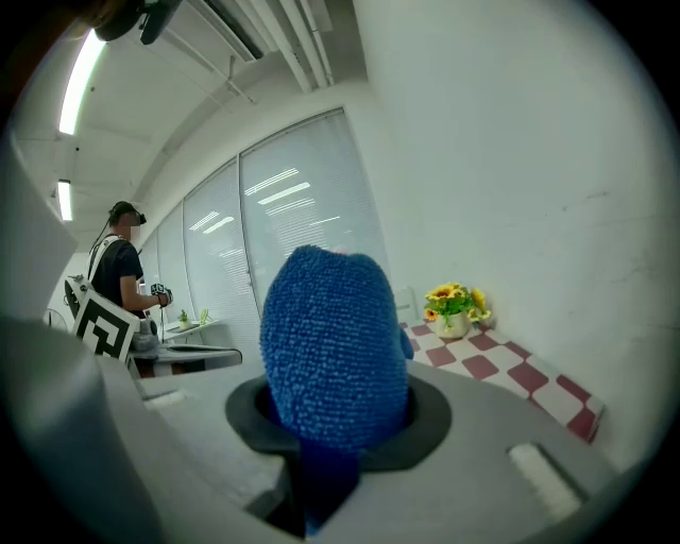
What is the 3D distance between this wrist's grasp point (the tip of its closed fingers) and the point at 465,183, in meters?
0.571

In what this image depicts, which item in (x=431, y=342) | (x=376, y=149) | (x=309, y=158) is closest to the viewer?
(x=431, y=342)

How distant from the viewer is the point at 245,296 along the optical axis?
126.3 cm

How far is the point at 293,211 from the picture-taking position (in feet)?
3.732

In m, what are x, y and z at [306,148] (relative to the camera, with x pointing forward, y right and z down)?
(1.093, -0.279, -0.993)

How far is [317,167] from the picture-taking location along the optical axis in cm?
108.3

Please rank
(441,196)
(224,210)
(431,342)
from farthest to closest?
(224,210)
(441,196)
(431,342)

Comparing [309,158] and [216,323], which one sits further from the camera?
[216,323]

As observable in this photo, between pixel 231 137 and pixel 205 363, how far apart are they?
216.2cm

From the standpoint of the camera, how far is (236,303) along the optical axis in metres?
1.299

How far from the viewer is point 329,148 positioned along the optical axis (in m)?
1.055

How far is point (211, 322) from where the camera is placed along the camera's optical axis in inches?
48.70

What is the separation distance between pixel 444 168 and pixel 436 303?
0.475 meters

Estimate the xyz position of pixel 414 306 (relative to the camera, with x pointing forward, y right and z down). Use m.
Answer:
(0.942, 0.464, 0.223)

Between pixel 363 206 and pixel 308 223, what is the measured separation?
40.7cm

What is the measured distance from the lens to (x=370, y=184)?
969mm

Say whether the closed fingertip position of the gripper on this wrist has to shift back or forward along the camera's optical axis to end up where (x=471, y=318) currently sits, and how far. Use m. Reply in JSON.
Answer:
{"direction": "forward", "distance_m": 0.263}

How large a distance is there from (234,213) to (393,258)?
1410 millimetres

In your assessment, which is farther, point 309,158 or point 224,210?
point 224,210

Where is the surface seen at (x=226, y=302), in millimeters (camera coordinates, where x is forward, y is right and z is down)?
(1330, -1092, 299)

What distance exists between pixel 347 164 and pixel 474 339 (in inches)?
48.33

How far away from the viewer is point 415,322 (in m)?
0.607

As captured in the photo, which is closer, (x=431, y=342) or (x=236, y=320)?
(x=431, y=342)

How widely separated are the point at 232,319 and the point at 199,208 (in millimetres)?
1297

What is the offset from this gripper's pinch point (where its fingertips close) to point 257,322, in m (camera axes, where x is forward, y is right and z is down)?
(1.145, -0.709, 0.389)

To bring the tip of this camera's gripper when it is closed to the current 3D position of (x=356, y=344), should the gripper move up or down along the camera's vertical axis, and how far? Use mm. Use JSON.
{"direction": "up", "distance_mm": 27}

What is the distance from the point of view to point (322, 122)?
1052mm
